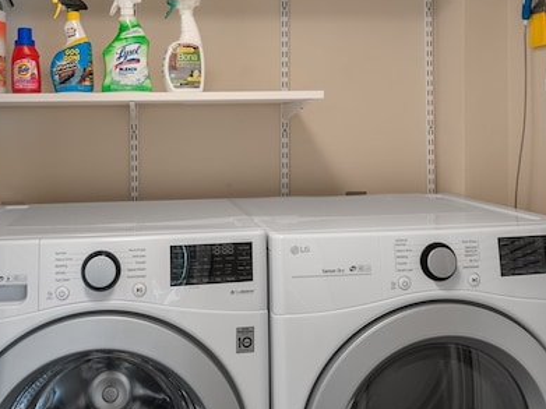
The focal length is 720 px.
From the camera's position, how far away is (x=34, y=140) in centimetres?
221

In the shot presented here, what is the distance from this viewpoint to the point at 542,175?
2.20 meters

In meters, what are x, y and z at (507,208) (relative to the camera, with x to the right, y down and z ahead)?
(0.61, 0.01, 1.95)

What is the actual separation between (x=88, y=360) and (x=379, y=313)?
24.5 inches

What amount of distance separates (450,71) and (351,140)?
1.24 feet

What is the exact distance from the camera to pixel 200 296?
149cm

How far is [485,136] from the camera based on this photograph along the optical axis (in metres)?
2.34

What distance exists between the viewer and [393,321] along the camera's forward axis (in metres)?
1.53

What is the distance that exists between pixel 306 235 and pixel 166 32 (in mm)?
1029

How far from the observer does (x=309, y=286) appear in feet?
4.96

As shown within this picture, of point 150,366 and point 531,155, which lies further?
point 531,155

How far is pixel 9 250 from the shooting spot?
1432 mm

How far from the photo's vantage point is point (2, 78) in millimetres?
1964

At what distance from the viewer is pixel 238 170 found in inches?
92.4

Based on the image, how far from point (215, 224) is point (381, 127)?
0.96m

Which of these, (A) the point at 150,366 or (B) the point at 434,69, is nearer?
(A) the point at 150,366

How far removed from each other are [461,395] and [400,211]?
19.3 inches

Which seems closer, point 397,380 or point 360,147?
point 397,380

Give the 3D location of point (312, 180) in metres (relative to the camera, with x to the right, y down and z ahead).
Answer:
(0.13, -0.08, 2.39)

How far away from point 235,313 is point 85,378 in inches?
14.2

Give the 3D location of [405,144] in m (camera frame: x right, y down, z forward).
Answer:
(0.44, -0.20, 2.45)
